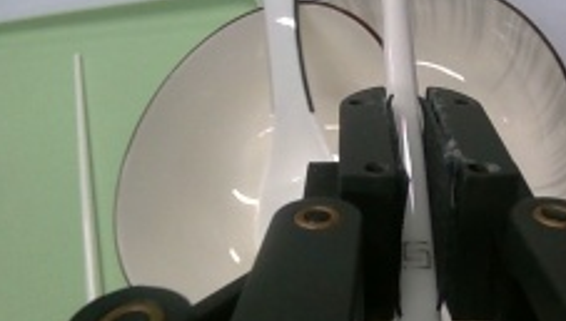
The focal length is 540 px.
How far back is pixel (238, 200) relative to the white spoon located at (283, 16), as seen by the camera? Roughly is fine.
=> Looks like 4cm.
How far back is the small bowl located at (198, 180) relative to pixel (534, 88), as seen by the camera? Roughly is fine.
=> Looks like 4cm.
How far back is pixel (170, 46) relative to the white plate located at (522, 68), as seen by the camera? Roughly is fine.
=> Looks like 16cm.
How far back is pixel (198, 255) relative to pixel (445, 265), as seen by the camera? Roughly is fine.
=> Looks like 13cm.
How far back is pixel (145, 11) relative to pixel (532, 53), as seen by the camera? Roughly is fine.
=> Looks like 20cm.
need distance the white plate located at (522, 68) to pixel (198, 255)
Roughly is fine.
=> I get 14cm.
Estimate the true distance between pixel (534, 88) and the white spoon located at (283, 16). Roughly is fine.
=> Approximately 9cm.
